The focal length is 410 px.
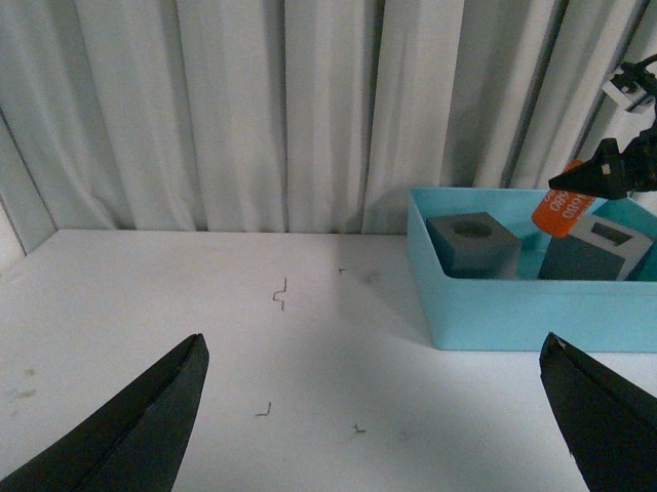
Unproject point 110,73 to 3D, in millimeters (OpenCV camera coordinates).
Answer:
(-281, -231, 524)

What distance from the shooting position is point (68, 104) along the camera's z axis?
55.8 centimetres

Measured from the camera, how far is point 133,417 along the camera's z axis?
70 millimetres

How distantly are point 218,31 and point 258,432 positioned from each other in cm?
45.9

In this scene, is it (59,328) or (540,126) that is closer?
(59,328)

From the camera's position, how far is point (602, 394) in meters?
0.079

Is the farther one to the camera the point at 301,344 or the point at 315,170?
the point at 315,170

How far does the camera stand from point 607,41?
495 mm

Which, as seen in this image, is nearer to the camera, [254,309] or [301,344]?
[301,344]

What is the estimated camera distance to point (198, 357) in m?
0.095

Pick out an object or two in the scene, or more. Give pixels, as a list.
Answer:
- box [513, 301]

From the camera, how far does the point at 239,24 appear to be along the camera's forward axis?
19.64 inches

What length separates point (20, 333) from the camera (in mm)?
479

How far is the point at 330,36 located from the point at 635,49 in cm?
37.7

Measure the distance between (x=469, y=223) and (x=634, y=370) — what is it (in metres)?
0.241

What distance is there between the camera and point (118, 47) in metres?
0.506

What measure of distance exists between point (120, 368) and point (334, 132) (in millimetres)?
401

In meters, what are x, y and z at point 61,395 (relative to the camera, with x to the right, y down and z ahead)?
(-0.265, 0.143, 0.403)
